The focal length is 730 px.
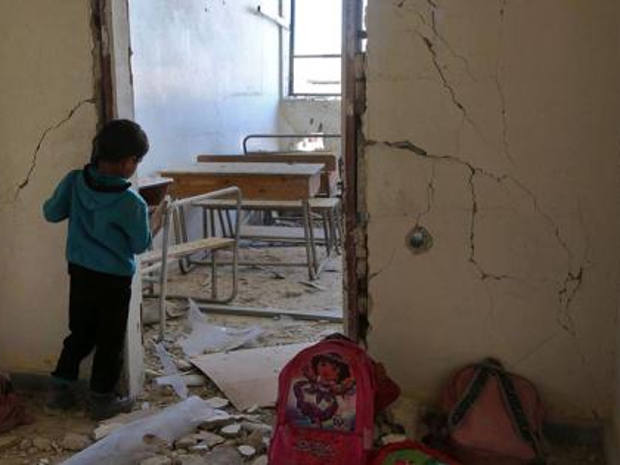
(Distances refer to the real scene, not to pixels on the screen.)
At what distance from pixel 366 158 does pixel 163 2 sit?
3.41 m

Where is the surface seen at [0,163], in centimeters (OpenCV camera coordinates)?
(-115, -26, 271)

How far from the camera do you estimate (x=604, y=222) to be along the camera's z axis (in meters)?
2.21

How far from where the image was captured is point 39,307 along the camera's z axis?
2.77 m

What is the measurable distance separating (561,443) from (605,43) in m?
1.25

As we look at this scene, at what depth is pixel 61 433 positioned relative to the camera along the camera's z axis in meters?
2.51

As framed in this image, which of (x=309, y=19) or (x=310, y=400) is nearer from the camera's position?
(x=310, y=400)

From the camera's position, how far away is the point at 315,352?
2.19 metres

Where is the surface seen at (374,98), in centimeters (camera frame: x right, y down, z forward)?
(20, -43, 232)

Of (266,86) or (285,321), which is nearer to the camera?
(285,321)

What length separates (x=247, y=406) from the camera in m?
2.72

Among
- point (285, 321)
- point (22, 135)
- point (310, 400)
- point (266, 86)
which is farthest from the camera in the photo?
point (266, 86)

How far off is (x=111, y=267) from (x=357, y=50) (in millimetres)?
1088

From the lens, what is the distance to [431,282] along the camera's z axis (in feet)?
7.81

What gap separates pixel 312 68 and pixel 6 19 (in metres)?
6.43

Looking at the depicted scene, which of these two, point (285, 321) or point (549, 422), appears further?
point (285, 321)

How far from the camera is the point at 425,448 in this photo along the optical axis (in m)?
2.11

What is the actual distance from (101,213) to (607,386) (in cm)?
171

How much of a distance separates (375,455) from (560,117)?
1.14 meters

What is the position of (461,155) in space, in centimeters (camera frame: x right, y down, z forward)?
(47, -24, 228)

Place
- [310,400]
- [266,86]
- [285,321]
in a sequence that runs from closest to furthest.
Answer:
[310,400]
[285,321]
[266,86]

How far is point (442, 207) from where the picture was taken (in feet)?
7.63

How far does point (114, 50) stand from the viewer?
256cm
